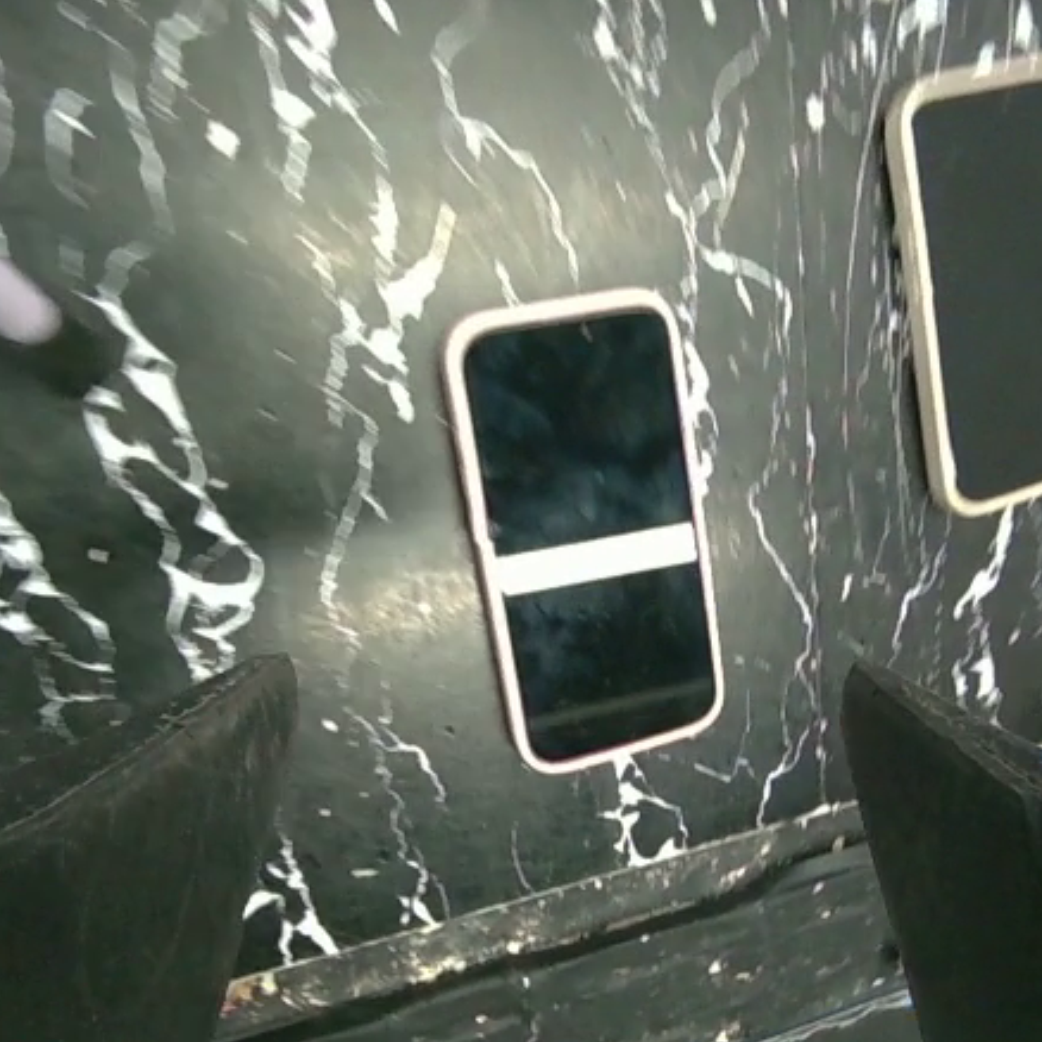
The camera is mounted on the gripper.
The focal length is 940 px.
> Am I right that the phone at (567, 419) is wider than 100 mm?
no
